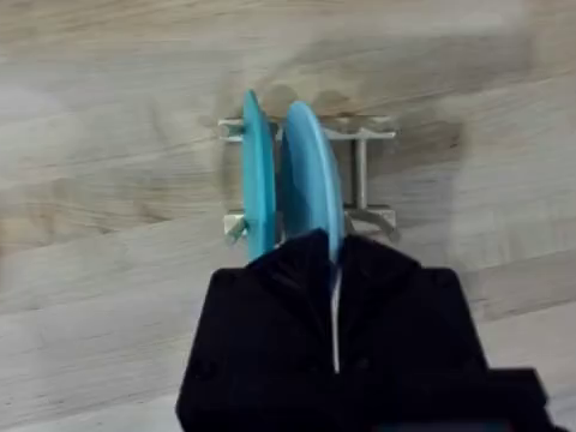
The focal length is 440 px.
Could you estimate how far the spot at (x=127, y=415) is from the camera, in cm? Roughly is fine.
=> 37 cm
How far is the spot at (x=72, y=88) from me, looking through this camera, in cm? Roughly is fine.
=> 33 cm
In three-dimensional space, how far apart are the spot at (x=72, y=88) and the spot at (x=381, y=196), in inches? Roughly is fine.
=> 9 in
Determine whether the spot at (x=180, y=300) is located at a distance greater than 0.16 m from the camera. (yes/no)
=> yes
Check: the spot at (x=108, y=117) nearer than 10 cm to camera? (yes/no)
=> no
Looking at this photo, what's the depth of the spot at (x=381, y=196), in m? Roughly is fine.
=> 0.33 m
